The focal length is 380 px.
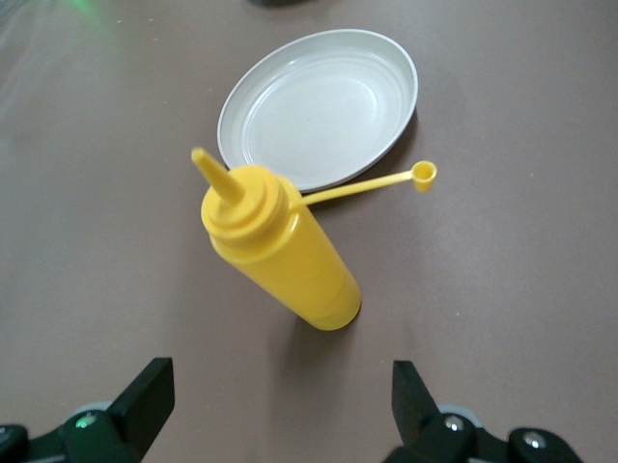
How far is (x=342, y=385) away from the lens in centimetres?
25.2

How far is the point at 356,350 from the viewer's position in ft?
0.852

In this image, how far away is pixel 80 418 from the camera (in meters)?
0.107

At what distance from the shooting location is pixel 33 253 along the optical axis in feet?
1.376

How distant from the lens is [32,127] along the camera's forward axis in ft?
1.793

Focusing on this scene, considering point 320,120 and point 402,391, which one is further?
point 320,120

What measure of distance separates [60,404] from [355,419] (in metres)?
0.258

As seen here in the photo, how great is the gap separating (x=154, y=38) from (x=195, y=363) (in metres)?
0.493

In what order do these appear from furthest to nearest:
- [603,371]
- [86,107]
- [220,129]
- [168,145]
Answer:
[86,107]
[168,145]
[220,129]
[603,371]

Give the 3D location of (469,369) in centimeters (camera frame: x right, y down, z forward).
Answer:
(10.0, 8.6, 23.4)

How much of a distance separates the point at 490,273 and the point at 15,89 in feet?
2.509

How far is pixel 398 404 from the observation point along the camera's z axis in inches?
5.46

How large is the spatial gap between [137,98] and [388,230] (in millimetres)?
395

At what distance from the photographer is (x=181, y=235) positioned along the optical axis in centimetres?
36.1

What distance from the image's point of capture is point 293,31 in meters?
0.454

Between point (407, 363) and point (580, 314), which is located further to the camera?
point (580, 314)

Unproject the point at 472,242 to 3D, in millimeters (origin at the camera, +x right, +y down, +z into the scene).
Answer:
(117, 7, 270)

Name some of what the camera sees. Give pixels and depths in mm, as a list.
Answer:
- bottle (279,245): 160 mm
- beige plate (319,104): 372 mm
